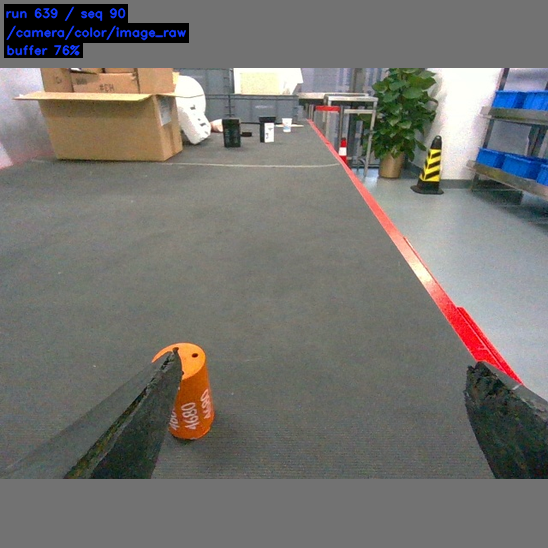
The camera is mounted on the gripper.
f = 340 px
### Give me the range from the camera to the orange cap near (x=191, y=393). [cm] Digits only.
28.4

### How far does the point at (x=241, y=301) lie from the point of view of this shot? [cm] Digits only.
51.2

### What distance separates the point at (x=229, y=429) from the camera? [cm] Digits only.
32.4

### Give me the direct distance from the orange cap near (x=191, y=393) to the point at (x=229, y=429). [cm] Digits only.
6.7

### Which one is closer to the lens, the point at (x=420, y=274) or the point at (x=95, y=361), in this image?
point at (x=95, y=361)

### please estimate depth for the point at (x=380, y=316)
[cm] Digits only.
48.7

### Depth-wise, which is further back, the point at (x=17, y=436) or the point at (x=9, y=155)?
point at (x=9, y=155)

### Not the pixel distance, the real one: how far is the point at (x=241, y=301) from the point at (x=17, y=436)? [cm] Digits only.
29.2

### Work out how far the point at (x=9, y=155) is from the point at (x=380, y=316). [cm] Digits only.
158.4

